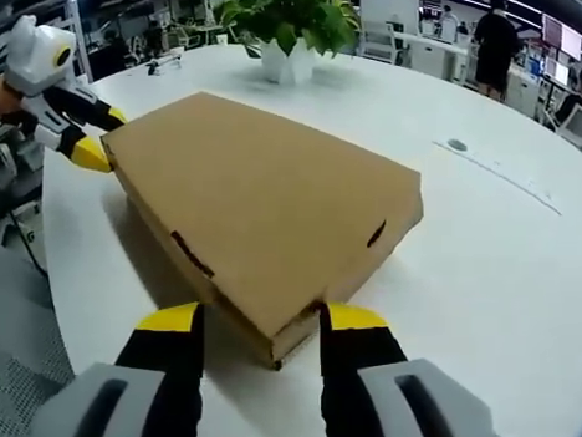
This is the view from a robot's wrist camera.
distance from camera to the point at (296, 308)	10.2 cm
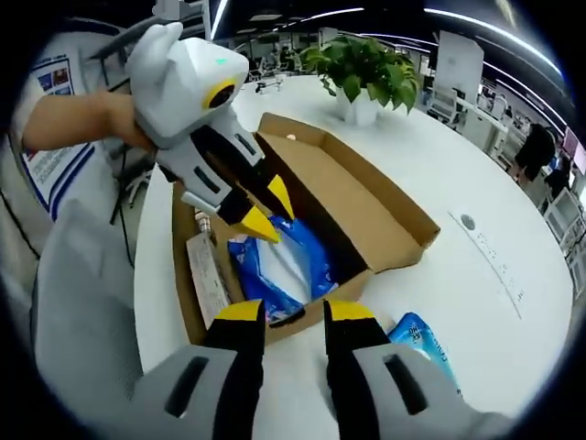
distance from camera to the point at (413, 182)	34.7 cm
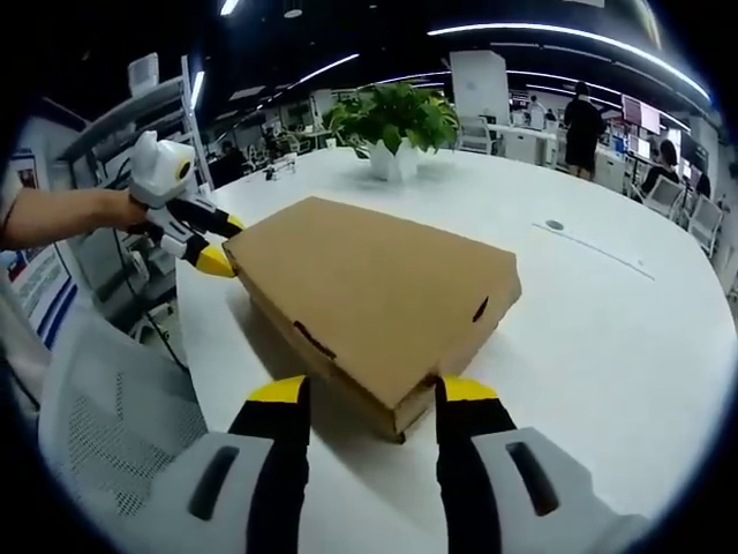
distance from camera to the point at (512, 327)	22.1 cm
